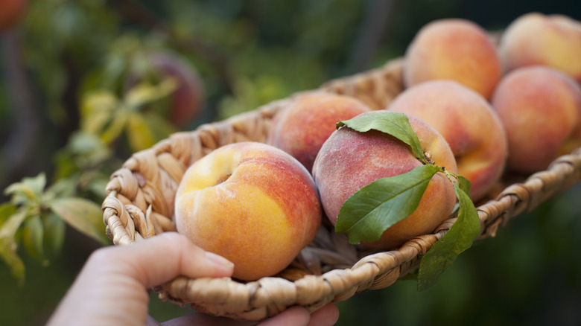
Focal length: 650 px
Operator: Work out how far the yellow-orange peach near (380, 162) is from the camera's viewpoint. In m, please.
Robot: Looks like 0.330 m.
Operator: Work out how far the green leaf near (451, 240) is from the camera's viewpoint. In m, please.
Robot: Looks like 0.324 m.
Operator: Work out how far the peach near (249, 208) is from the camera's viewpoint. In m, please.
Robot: Looks like 0.326 m.
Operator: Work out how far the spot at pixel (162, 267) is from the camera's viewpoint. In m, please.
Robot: Looks like 0.290 m.
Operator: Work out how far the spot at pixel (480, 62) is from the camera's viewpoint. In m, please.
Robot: Looks like 0.482 m.
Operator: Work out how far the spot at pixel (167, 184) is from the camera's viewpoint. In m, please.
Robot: Looks like 0.401 m.
